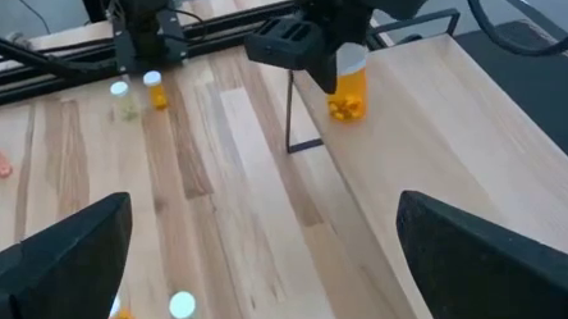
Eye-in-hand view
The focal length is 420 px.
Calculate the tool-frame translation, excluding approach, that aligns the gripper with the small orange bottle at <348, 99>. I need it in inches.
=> right 4.3 inches, down 2.0 inches
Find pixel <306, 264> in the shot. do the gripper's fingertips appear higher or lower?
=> higher
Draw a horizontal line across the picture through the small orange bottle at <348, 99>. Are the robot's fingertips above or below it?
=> below
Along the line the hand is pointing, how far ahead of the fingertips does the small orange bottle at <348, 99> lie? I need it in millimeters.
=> 303 millimeters
